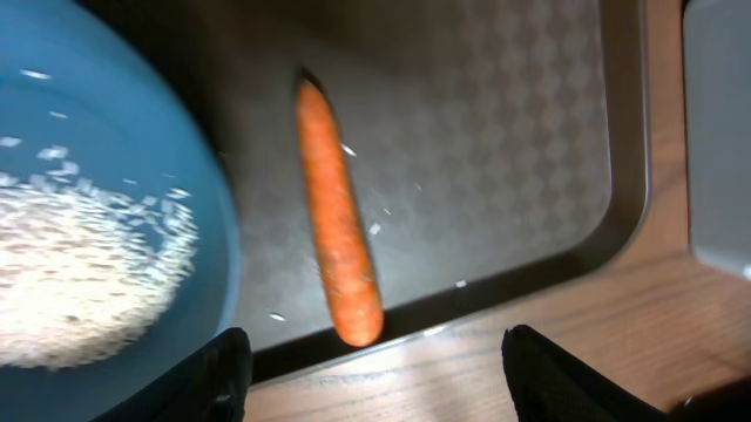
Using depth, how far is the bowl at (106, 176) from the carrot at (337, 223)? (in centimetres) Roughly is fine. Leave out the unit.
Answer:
11
